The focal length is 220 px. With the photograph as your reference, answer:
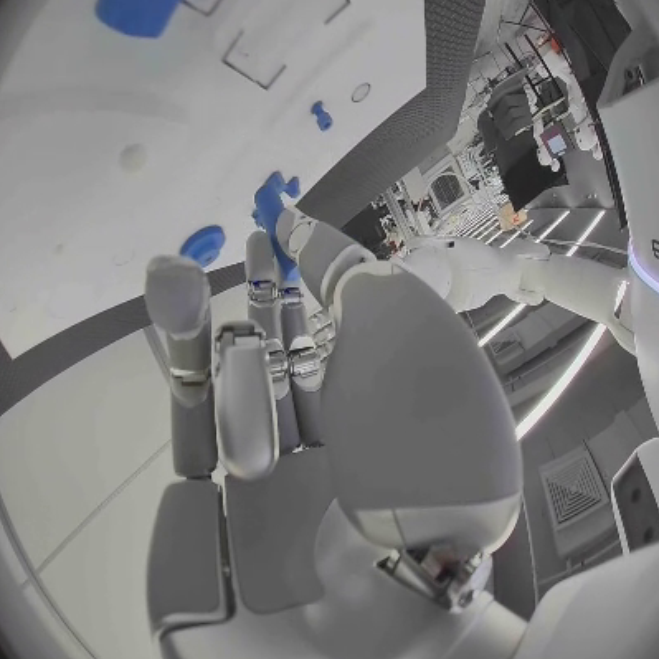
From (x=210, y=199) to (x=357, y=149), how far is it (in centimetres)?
22.4

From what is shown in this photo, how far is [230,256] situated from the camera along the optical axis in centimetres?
35.0

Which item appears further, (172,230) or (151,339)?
(151,339)

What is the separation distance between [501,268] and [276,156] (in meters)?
0.387

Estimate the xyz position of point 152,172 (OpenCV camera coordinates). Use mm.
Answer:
(-124, -84, 110)

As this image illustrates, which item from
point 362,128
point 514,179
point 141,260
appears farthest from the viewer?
point 514,179

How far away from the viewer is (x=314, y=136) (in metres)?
0.199

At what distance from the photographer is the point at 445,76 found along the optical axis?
20.1 centimetres

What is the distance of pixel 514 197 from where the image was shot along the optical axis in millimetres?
1975

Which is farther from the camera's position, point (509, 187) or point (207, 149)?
point (509, 187)

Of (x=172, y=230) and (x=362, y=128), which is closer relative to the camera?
(x=172, y=230)

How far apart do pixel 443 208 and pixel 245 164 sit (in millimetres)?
2608

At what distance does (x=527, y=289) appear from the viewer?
1.101ft

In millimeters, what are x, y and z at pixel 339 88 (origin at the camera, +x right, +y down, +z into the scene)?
(7, -170, 150)

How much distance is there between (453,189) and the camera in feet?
6.604

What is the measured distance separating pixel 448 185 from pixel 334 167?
240.2 cm

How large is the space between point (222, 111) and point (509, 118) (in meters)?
2.109

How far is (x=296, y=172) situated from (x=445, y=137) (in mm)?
448

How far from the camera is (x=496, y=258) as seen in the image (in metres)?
0.317

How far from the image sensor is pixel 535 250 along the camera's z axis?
317 millimetres

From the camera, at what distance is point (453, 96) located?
0.857 feet

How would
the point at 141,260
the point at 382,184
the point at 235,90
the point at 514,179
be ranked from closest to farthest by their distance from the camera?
the point at 235,90 < the point at 141,260 < the point at 382,184 < the point at 514,179

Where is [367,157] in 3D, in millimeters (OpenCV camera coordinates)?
(64, -237, 335)
